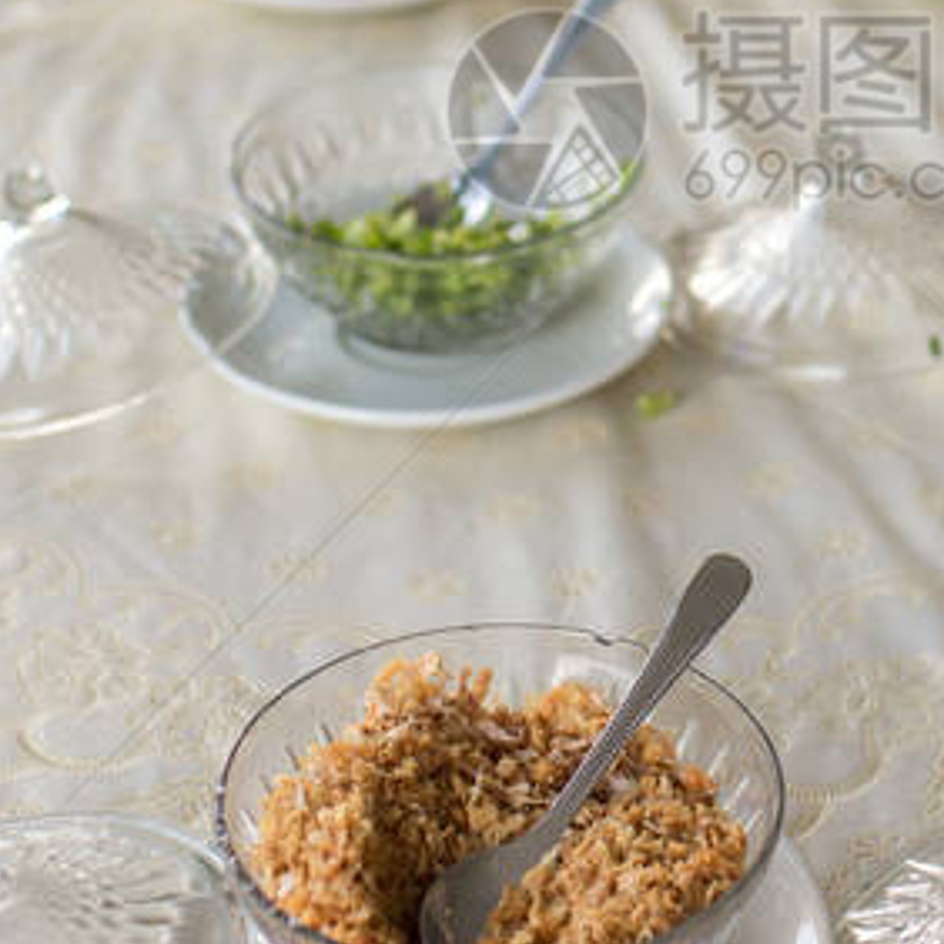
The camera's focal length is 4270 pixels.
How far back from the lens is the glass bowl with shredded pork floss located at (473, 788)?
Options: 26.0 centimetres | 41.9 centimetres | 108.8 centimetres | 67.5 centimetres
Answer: 108.8 centimetres
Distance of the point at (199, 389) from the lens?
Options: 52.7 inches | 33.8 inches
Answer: 52.7 inches
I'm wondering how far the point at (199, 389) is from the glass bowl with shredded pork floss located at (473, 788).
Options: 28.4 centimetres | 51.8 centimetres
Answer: 28.4 centimetres
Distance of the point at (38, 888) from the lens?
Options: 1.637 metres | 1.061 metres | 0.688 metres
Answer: 1.061 metres
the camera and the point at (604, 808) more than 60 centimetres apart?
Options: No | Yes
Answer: Yes
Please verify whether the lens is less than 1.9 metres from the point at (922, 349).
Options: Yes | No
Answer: Yes
